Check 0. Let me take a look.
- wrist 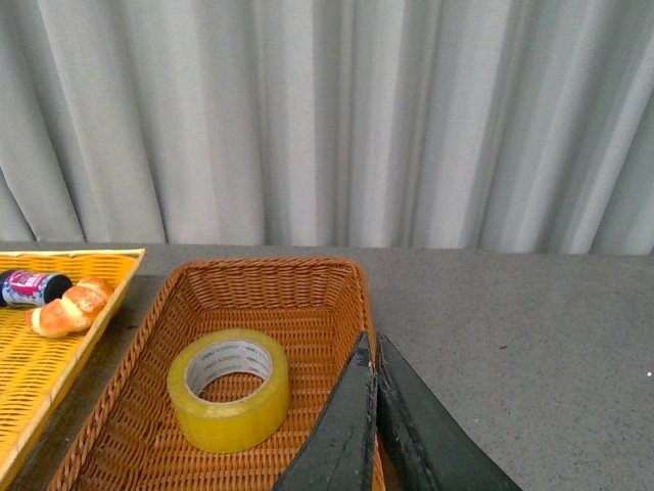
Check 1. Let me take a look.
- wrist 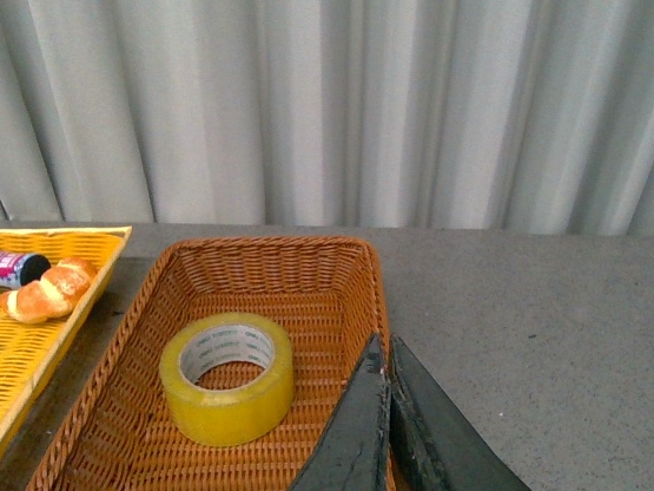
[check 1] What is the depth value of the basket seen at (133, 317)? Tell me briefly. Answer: Estimated at 0.440 m.
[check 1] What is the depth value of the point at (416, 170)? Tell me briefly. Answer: It's roughly 0.692 m from the lens.
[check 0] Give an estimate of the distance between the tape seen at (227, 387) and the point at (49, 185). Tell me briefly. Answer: Around 0.471 m.
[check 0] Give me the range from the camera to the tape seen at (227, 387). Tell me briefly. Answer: I'd say 0.429 m.
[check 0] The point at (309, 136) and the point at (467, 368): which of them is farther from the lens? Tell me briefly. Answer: The point at (309, 136) lies farther out.
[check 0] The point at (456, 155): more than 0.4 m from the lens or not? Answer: yes
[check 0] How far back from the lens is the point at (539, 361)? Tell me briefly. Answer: 0.473 m, roughly.
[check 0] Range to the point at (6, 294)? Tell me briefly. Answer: The depth is 0.523 m.
